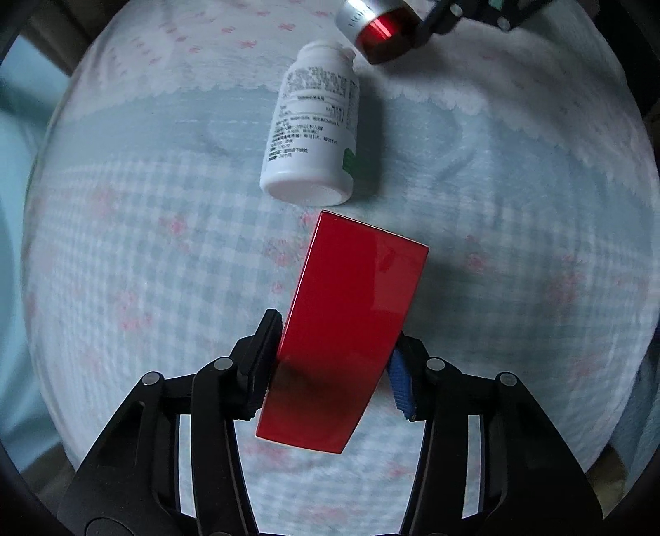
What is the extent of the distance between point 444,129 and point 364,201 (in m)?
0.082

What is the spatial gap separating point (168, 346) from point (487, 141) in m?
0.284

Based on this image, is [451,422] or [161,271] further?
[161,271]

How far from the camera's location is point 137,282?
15.7 centimetres

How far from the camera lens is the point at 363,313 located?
86 mm

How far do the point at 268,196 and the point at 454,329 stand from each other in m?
0.146

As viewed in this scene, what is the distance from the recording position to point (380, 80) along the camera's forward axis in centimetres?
15.1

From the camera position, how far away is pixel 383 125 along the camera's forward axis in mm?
151

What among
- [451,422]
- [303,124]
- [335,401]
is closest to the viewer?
[451,422]

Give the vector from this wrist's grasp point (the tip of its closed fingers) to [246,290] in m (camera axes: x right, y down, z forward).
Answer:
(-0.051, -0.014, 0.022)

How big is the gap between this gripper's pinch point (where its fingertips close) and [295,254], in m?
0.046

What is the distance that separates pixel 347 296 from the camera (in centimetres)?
8.6

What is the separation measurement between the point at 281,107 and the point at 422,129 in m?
0.095

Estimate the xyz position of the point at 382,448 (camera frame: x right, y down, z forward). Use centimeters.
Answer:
(4.1, 14.4, 14.7)

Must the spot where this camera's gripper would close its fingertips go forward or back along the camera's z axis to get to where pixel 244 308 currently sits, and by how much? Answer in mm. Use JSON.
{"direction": "forward", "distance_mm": 22}

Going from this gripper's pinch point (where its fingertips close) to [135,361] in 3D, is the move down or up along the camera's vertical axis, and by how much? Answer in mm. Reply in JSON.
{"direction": "down", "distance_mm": 55}

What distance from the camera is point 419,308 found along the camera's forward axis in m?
0.146

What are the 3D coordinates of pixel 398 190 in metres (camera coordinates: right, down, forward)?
(0.044, -0.042, 0.149)

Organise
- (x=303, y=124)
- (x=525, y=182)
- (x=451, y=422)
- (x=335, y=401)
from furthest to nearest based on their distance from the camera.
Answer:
(x=525, y=182)
(x=303, y=124)
(x=335, y=401)
(x=451, y=422)

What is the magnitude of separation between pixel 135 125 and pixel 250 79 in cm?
12.0

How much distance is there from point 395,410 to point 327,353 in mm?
105

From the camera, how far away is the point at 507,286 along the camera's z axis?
142mm

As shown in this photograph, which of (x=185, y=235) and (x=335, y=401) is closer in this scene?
(x=335, y=401)

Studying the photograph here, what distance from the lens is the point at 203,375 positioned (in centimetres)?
6.6

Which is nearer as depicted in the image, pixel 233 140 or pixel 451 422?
pixel 451 422

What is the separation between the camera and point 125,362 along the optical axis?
15.8 cm

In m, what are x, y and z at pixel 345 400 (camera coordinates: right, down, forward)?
(0.007, 0.054, 0.085)
